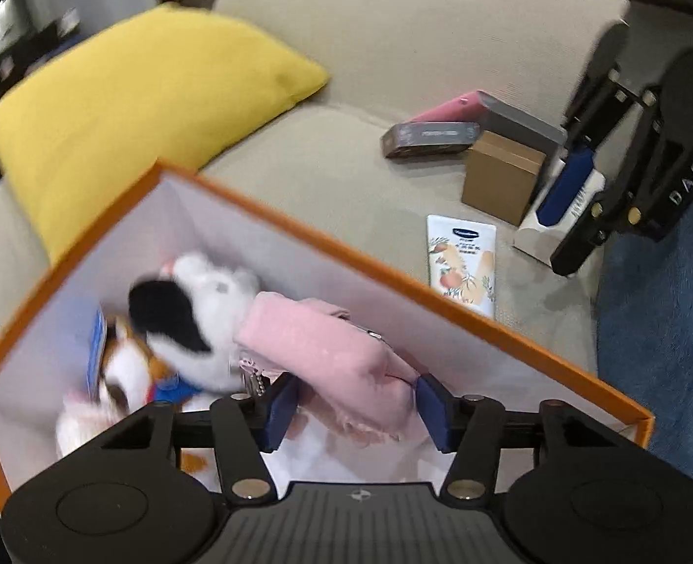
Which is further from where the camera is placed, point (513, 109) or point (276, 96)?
point (276, 96)

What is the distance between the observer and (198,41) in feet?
1.344

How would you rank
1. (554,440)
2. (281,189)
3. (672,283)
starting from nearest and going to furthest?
(554,440), (672,283), (281,189)

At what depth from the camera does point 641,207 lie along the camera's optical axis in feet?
0.408

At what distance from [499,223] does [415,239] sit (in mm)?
83

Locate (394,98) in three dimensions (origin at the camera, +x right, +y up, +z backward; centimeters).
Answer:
(6.3, 25.3, -45.7)

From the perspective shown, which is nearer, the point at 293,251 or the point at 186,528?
the point at 186,528

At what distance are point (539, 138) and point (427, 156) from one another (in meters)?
0.139

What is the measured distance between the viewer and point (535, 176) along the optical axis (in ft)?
0.846

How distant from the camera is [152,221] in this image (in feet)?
0.753

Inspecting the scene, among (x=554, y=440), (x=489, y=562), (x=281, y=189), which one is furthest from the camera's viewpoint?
(x=281, y=189)

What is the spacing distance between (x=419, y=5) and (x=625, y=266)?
1.254ft

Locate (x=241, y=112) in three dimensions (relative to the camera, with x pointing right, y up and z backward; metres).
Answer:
(-0.143, 0.229, -0.444)

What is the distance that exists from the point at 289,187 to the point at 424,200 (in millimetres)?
144

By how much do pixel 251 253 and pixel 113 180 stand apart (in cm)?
28.9

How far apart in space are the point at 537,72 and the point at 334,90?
302mm

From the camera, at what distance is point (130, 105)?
0.366m

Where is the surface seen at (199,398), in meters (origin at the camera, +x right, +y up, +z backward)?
(-0.090, -0.069, -0.200)

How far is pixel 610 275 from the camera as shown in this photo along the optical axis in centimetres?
23.2

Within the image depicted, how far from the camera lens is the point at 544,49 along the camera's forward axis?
29.3 centimetres

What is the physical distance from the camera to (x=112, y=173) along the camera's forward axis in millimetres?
362

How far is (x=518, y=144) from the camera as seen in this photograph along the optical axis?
0.929 feet
